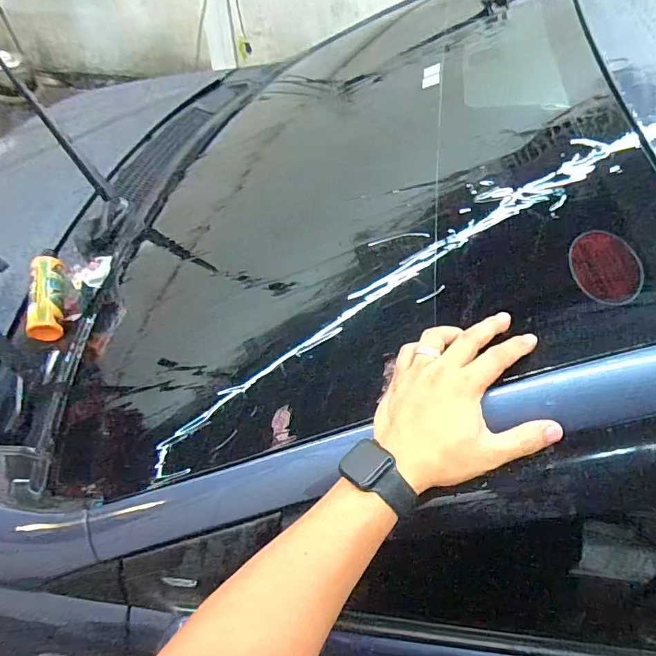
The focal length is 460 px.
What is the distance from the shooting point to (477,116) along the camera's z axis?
64.8cm

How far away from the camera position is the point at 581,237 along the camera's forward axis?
446 mm

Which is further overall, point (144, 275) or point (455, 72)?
point (144, 275)

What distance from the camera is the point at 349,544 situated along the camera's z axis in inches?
12.65

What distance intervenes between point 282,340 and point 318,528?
2.810ft

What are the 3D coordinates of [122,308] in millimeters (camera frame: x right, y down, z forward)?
(-396, -30, 965)

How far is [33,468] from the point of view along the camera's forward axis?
0.707m

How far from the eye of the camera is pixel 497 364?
37.2 centimetres

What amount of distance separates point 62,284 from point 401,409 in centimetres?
78.5

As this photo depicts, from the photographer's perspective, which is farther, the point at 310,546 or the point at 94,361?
the point at 94,361

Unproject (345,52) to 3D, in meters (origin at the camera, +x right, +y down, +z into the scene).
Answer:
(0.105, -1.302, 2.384)

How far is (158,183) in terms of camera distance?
1.241 meters

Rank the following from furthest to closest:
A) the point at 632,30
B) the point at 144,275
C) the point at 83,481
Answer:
1. the point at 144,275
2. the point at 83,481
3. the point at 632,30

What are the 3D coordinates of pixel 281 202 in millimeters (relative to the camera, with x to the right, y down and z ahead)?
(-189, -533, 2138)

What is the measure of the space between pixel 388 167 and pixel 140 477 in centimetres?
197.2

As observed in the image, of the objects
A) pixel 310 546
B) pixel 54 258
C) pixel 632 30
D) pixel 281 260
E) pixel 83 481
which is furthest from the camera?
pixel 281 260

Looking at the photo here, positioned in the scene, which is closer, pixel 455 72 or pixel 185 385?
pixel 455 72

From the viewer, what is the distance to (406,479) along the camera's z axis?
350mm

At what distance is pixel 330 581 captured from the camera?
31.1 centimetres

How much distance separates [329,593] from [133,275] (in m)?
0.853

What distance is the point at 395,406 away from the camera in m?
0.390

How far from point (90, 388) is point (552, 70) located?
34.56 inches

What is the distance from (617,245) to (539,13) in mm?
550
